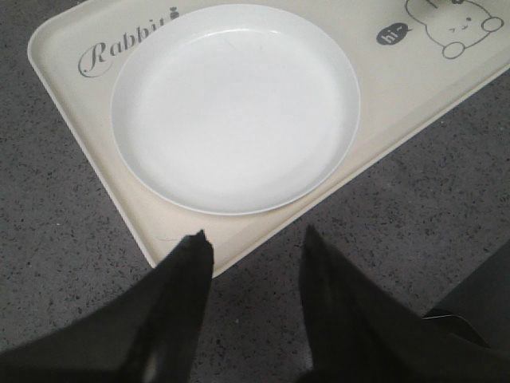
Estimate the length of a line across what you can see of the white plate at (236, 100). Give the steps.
Actual span ~ 18.3 cm
Edge pixels: (111, 109), (358, 109)
Apparent span = 358 - 111 = 247 px
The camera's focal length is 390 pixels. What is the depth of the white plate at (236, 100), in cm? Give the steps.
Distance = focal length * actual span / apparent span = 390 * 18.3 / 247 = 28.9 cm
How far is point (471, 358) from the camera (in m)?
0.06
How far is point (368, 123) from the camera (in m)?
0.30
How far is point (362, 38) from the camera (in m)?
0.34
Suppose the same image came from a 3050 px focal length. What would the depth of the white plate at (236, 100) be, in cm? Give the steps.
Distance = focal length * actual span / apparent span = 3050 * 18.3 / 247 = 226.0 cm
